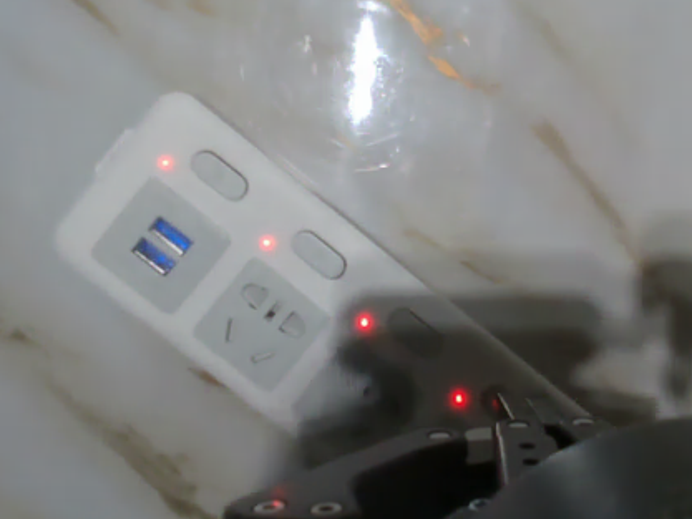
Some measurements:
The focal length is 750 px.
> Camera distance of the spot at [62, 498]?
The spot at [62, 498] appears at a camera distance of 11.5 inches.
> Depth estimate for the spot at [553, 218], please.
The spot at [553, 218] has a depth from the camera of 11.1 inches.
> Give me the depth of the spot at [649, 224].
The spot at [649, 224] sits 11.0 inches from the camera.
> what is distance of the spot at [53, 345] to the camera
Measured from the camera, the spot at [53, 345] is 11.4 inches away.
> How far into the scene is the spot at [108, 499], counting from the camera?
The distance between the lens and the spot at [108, 499] is 11.5 inches.
